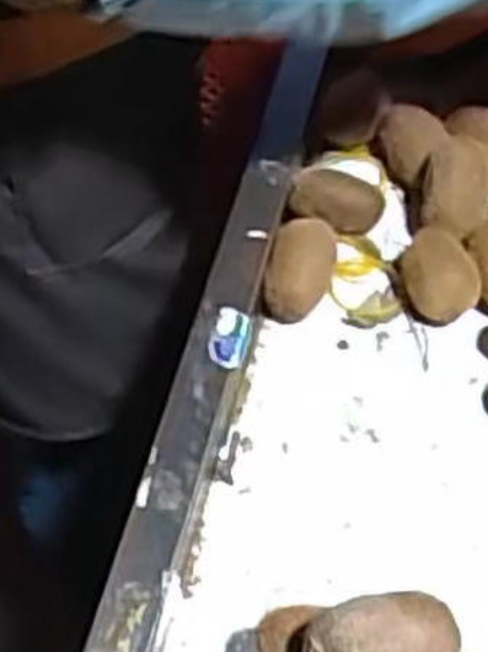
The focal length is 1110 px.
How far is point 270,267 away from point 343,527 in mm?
158

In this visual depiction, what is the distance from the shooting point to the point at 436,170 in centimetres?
67.0

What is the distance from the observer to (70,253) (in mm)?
683

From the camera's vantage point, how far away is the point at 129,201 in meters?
0.688

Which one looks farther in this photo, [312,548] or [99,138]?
[99,138]

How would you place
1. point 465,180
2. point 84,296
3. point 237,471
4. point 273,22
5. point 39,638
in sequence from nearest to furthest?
point 273,22 → point 237,471 → point 465,180 → point 84,296 → point 39,638

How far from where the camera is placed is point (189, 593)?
0.545 m

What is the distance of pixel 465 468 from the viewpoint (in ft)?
1.917

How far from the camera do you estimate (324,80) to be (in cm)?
76.0

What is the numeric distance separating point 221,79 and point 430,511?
67.0 centimetres

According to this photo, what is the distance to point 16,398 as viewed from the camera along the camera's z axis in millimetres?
796

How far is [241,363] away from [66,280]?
0.503 ft

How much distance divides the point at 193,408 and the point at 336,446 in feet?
0.269

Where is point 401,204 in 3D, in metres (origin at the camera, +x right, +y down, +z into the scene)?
(0.100, -0.077, 0.712)

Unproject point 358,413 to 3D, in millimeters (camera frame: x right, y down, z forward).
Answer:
(63, 48, 609)

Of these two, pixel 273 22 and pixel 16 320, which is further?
pixel 16 320

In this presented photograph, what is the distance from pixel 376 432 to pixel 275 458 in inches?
2.25

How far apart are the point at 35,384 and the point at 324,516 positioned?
0.289 m

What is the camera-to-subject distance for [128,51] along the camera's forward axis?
0.621 m

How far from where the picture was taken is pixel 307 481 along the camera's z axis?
586 mm

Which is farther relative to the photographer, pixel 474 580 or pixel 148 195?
pixel 148 195

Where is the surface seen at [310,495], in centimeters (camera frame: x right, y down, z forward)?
(3.5, 8.9, 57.9)

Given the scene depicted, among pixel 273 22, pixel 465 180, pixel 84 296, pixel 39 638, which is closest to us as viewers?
pixel 273 22
